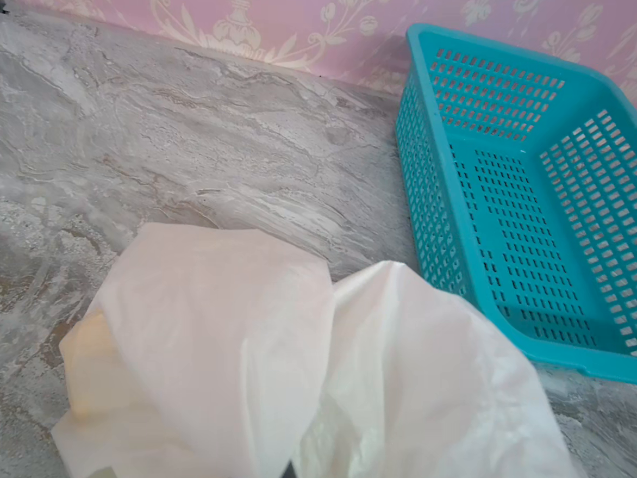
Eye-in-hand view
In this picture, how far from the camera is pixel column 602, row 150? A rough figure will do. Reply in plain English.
Seen from the camera, pixel column 602, row 150 lies at a depth of 0.46 m.
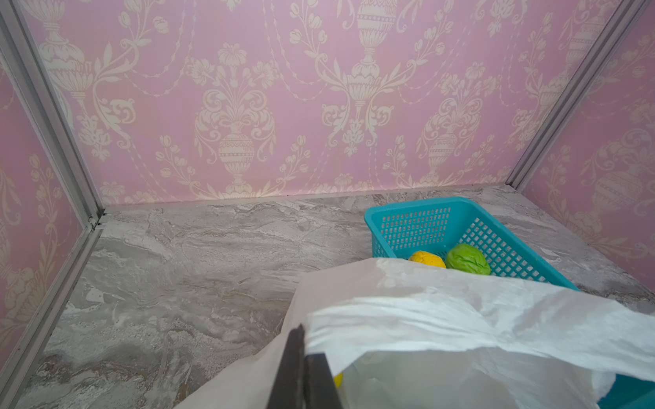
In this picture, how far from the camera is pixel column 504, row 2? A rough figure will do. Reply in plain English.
Seen from the camera, pixel column 504, row 2 lies at a depth of 0.57 m.
